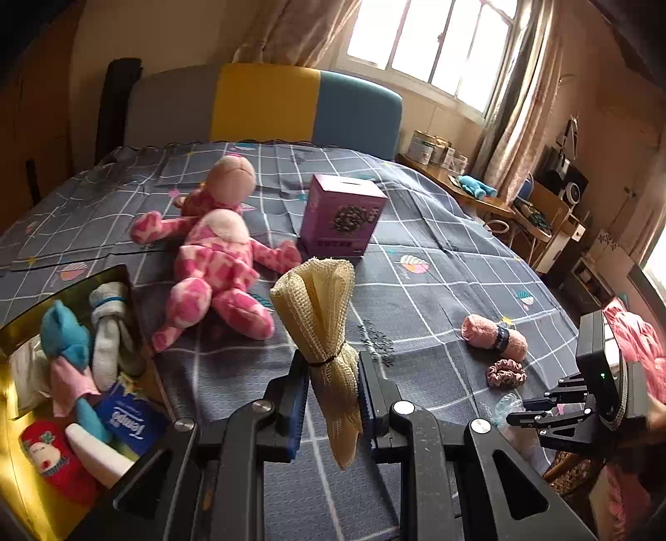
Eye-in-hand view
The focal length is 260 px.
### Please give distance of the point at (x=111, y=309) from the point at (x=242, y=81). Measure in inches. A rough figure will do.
35in

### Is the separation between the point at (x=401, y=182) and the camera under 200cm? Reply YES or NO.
YES

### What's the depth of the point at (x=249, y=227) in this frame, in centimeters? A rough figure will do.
41cm

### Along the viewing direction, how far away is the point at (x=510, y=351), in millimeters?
313mm

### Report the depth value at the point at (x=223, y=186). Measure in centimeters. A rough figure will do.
30cm

